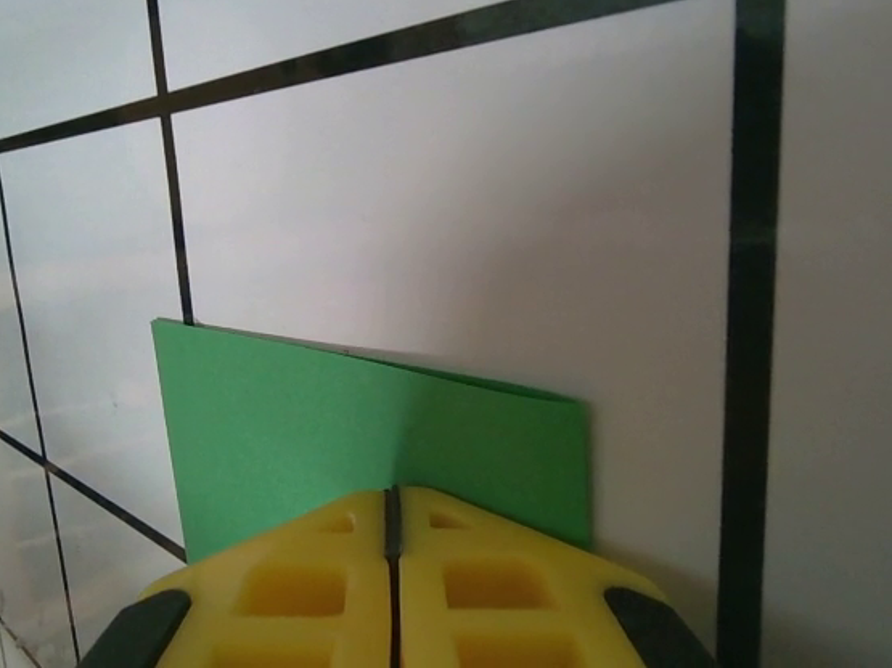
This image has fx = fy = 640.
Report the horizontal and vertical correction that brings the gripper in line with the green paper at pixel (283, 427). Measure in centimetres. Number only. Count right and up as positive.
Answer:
(-1.9, +0.1)
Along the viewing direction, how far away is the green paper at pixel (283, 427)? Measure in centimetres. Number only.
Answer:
11.1
